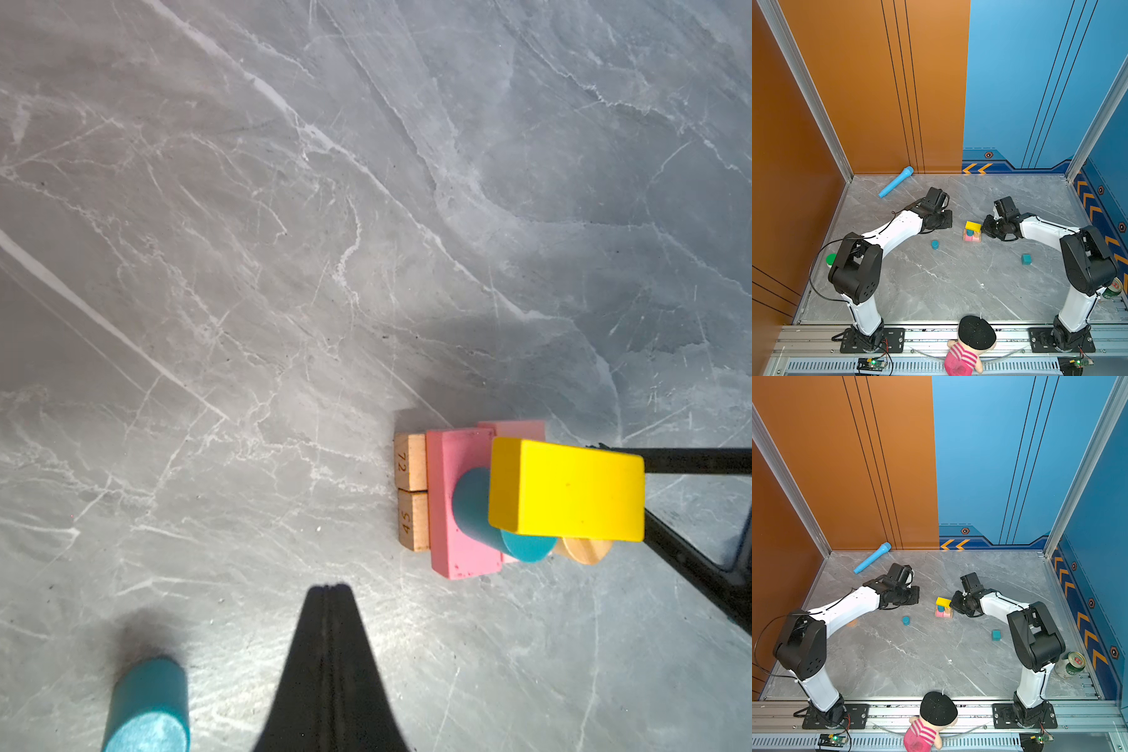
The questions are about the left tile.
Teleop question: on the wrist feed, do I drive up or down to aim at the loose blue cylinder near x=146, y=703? Down.
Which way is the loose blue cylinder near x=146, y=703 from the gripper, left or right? Left.
